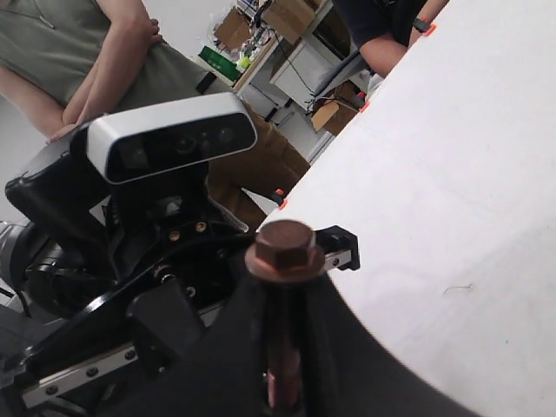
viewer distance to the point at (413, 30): 76 centimeters
